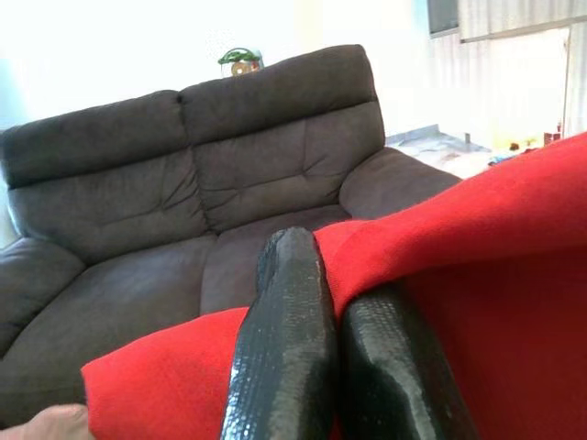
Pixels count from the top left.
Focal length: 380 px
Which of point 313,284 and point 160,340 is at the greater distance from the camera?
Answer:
When point 313,284 and point 160,340 are compared by camera distance, the farther is point 160,340.
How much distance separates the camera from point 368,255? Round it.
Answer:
Seen from the camera, point 368,255 lies at a depth of 7 centimetres.
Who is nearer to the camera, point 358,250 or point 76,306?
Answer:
Of point 358,250 and point 76,306, the camera is closer to point 358,250.
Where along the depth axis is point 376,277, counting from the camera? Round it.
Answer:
Point 376,277 lies at roughly 6 centimetres from the camera.
